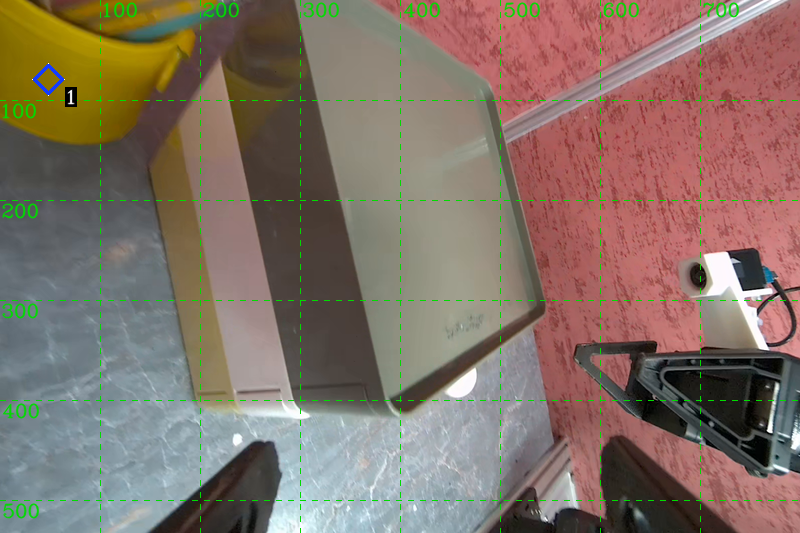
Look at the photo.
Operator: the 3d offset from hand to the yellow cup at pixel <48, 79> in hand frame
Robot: left by 8.7 inches, up by 3.5 inches, forward by 5.9 inches
